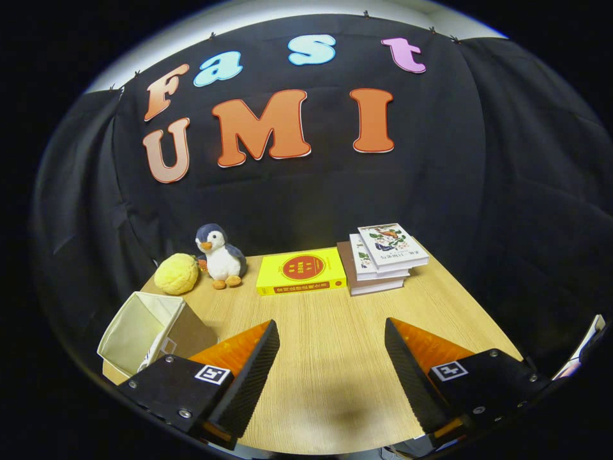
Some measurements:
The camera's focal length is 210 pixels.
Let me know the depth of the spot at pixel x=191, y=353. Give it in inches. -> 12.1 in.
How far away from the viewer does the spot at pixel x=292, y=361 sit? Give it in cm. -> It's about 36.0 cm away.
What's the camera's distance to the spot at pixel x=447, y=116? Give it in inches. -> Its depth is about 23.1 in.
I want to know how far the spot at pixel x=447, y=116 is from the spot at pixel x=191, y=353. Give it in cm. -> About 118.5 cm apart.
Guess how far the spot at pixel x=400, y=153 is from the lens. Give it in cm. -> Roughly 70.0 cm from the viewpoint.
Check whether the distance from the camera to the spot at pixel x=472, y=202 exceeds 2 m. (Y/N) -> N
